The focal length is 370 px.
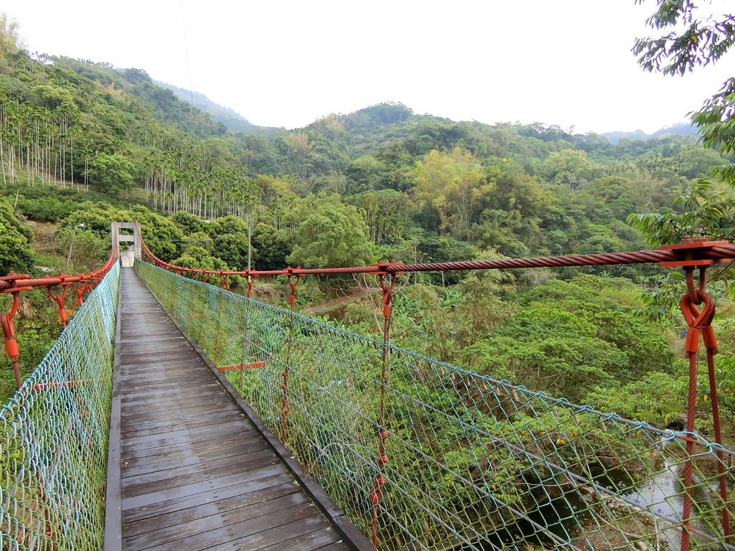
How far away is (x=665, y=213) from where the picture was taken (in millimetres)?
2541

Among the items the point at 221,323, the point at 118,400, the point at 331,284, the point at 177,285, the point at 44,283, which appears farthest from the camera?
the point at 331,284

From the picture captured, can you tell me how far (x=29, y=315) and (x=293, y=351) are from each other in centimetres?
1028

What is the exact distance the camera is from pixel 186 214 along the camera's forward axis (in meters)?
21.9

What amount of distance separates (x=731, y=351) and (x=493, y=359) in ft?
9.21

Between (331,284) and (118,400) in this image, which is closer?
(118,400)

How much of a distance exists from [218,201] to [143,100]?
35189 millimetres

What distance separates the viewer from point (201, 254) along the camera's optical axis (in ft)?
59.8

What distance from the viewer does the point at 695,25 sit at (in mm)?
2859

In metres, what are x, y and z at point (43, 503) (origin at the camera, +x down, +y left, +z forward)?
(0.58, 0.82, 0.93)

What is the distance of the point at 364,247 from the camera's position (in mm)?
18562

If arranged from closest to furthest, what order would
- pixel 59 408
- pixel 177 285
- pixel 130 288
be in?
pixel 59 408 < pixel 177 285 < pixel 130 288

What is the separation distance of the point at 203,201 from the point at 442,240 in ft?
65.8

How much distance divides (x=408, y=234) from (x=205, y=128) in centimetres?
4651

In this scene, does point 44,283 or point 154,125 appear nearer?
point 44,283

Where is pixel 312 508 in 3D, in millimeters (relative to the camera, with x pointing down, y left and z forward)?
(1007, 238, 1579)

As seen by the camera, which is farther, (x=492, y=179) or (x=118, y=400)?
(x=492, y=179)

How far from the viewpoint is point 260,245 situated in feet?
70.4

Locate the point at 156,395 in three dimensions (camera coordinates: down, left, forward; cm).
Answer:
(88, 154, 267)

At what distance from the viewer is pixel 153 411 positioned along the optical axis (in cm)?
245

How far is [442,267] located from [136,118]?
1893 inches

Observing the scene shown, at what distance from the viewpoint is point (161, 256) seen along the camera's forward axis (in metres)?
19.6

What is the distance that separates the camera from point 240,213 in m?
30.2
